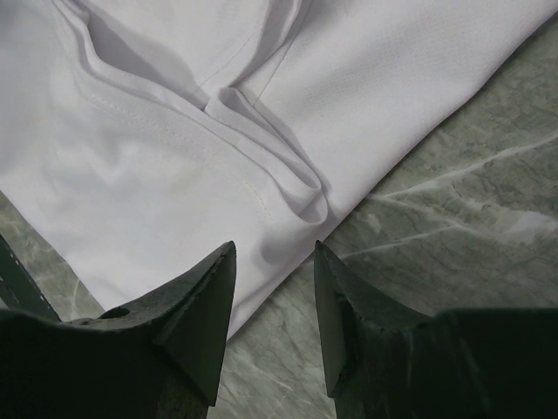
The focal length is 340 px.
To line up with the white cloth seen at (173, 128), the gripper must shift left.
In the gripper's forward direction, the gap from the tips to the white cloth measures 53 mm.
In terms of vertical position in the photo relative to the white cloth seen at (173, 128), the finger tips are further down.
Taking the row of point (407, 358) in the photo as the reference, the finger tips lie above it.
